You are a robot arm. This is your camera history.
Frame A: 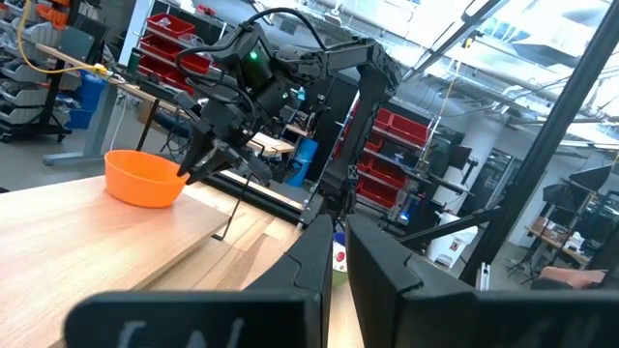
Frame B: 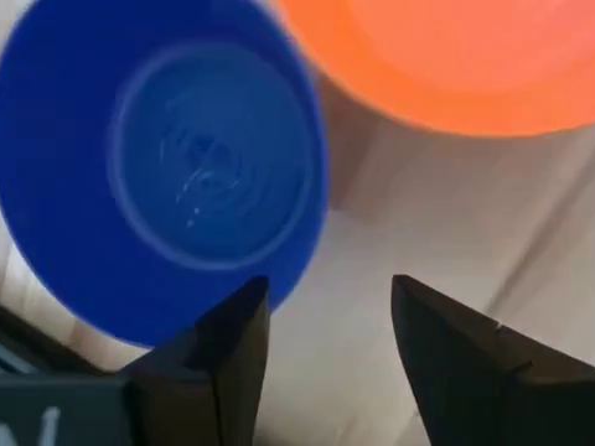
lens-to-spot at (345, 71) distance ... 0.1 m
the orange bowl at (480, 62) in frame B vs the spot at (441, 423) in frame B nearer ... The spot at (441, 423) in frame B
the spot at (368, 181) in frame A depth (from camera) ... 4.0 m
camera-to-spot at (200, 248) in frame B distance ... 0.2 m
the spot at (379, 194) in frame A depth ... 4.0 m
